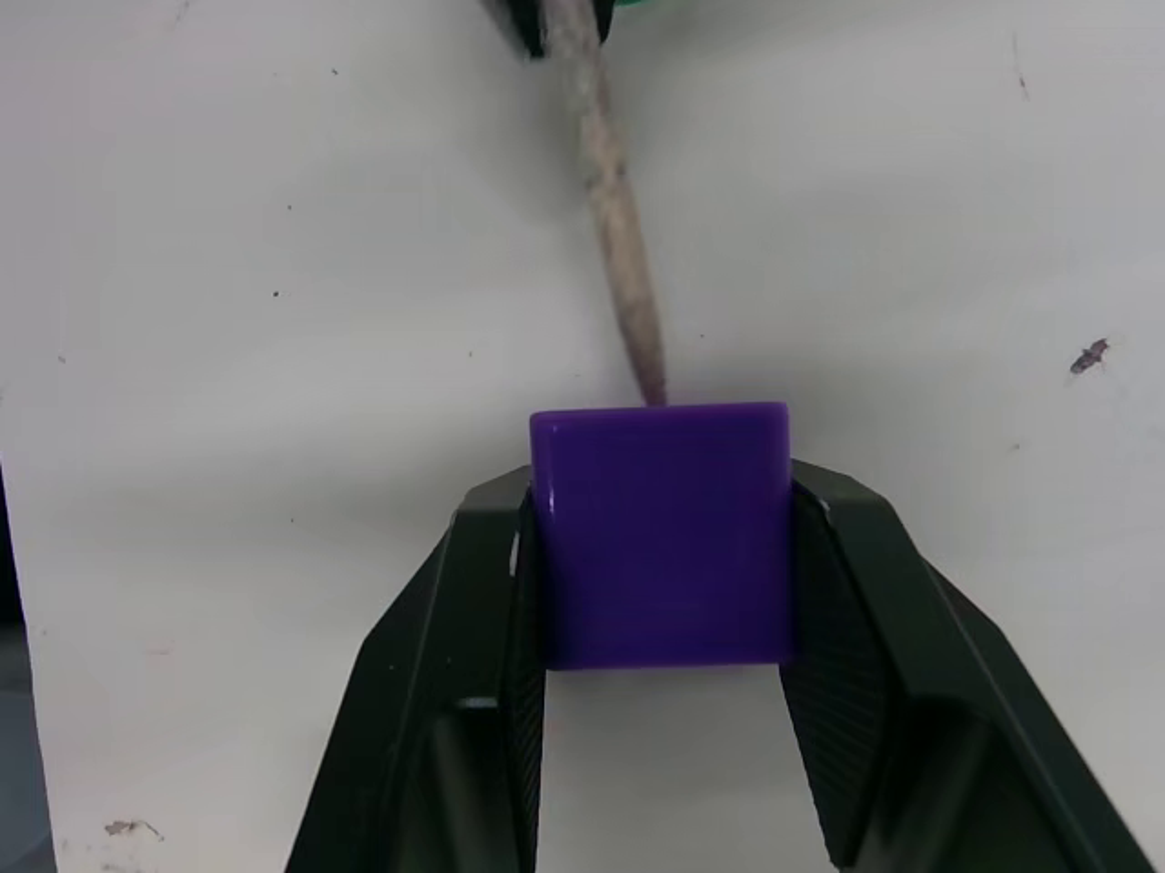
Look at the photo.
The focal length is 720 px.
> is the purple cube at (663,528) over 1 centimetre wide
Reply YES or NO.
YES
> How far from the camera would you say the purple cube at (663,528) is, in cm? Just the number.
7.8
